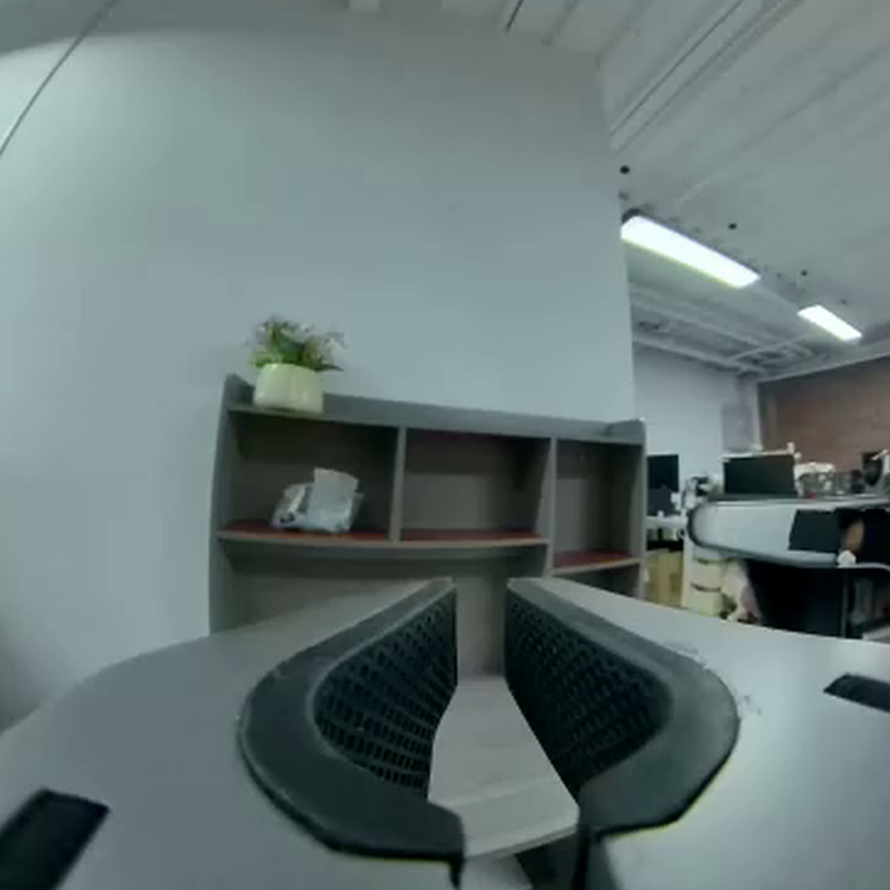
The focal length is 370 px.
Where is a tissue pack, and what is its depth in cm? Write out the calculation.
Position in the image: (320, 502)
Edges: (280, 497), (359, 503)
Apparent size = sqrt((359 - 280)^2 + (503 - 497)^2) = 79 px
True size ≈ 14.0 cm
Distance = focal length * true size / apparent size = 370 * 14.0 / 79 = 65.6 cm
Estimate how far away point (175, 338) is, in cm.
65.6
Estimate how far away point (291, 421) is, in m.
0.707
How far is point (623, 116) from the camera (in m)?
1.555
